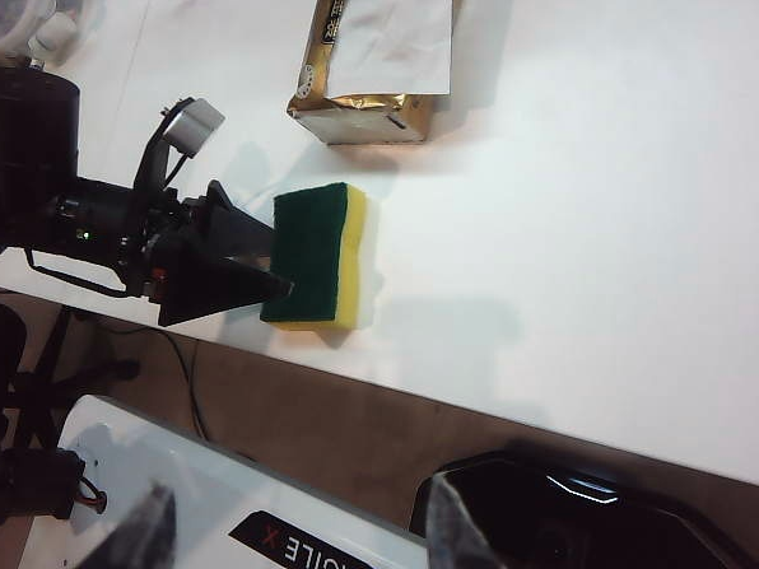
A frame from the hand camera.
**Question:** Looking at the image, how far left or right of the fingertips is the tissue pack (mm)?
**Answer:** Right: 3 millimetres.

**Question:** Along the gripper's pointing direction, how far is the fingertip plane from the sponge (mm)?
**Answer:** 316 millimetres.

